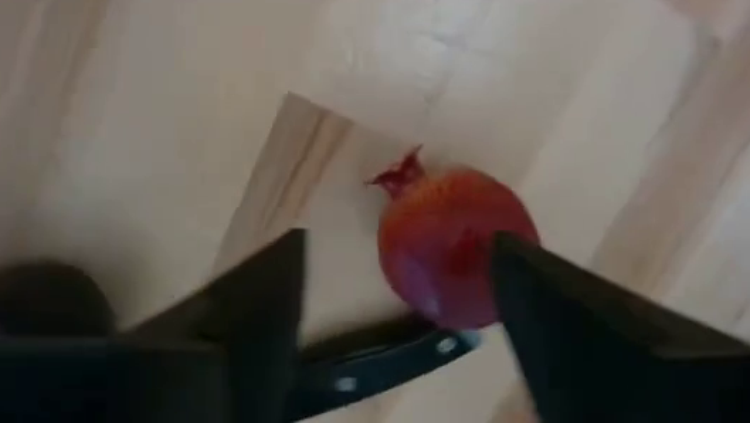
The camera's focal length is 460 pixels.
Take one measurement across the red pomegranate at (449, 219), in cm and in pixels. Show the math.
True size ≈ 4.4 cm
Opposite edges: (405, 301), (476, 170)
Apparent size = √((476 − 405)² + (301 − 170)²) = 149 px
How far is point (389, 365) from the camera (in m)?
0.151
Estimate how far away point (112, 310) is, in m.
0.139
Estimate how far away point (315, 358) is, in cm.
15.2
